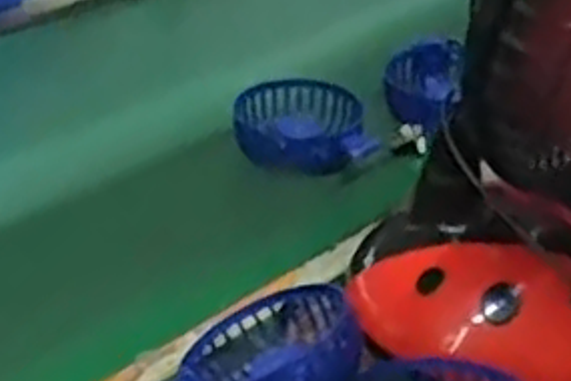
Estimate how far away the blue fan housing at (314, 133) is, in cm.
83.0
